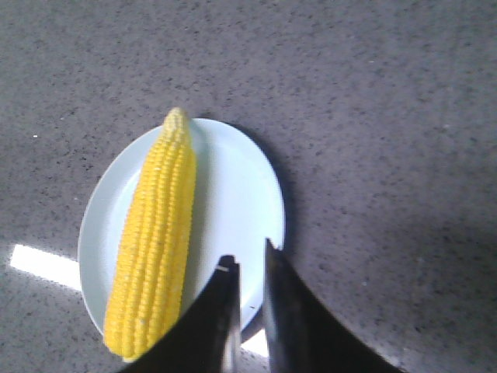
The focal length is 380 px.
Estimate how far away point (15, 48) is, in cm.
48.8
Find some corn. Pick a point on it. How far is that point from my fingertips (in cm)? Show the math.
Where the fingertips would meet: pixel (255, 282), depth ≈ 11.7 cm
Corn: pixel (144, 303), depth ≈ 25.6 cm
Ahead = object depth - fingertip depth = 25.6 - 11.7 = 13.9 cm
Right of the fingertips ≈ -7.1 cm
Down from the fingertips ≈ 5.2 cm
Total distance = √(ahead² + right² + down²) = √(13.9² + (-7.1)² + 5.2²) = 16.5 cm
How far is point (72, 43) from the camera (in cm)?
43.9
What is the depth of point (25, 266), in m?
0.375
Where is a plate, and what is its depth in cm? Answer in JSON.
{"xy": [238, 211], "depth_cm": 28.9}
